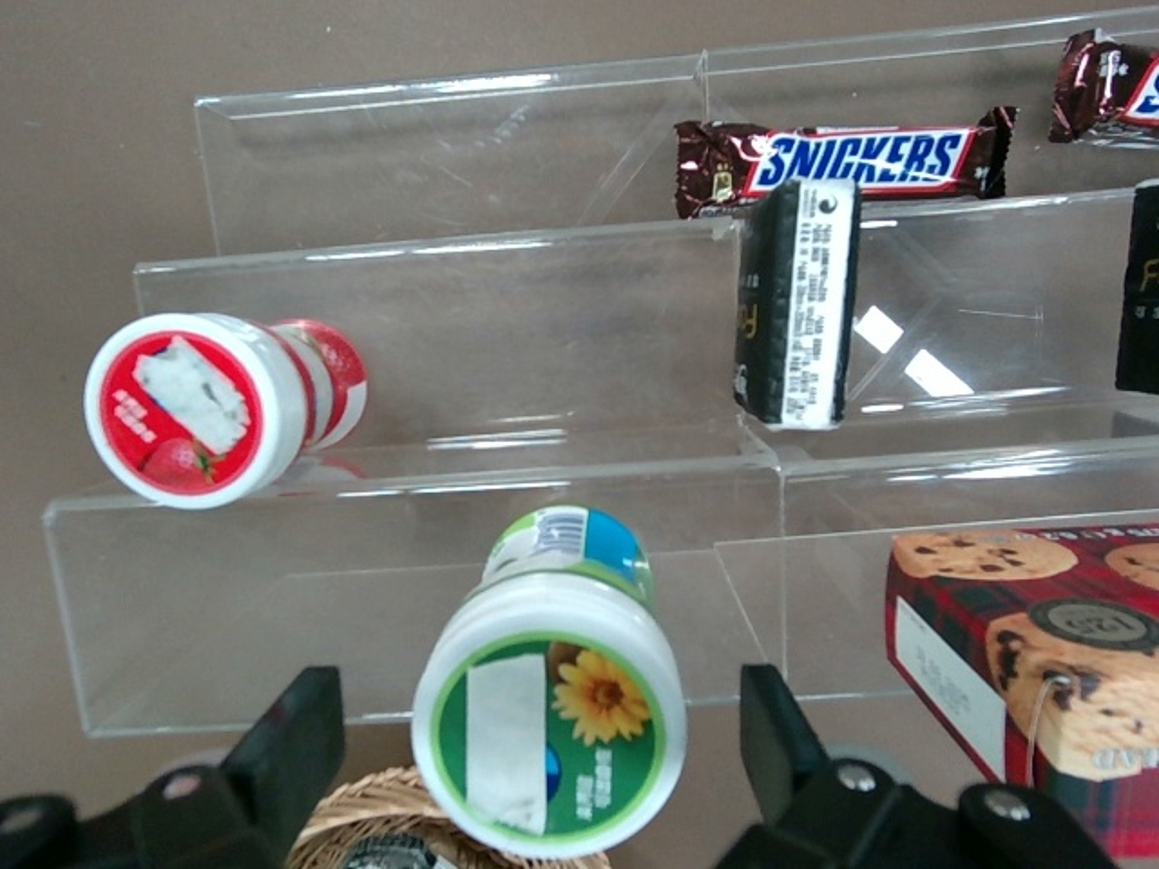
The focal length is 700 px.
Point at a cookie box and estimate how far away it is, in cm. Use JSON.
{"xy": [1036, 670], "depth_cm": 14.0}
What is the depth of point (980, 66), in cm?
33.2
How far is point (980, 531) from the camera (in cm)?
21.1
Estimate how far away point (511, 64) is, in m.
0.336
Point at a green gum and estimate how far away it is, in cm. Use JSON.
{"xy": [551, 701], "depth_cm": 13.3}
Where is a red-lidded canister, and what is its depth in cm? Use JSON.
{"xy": [216, 408], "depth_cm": 18.8}
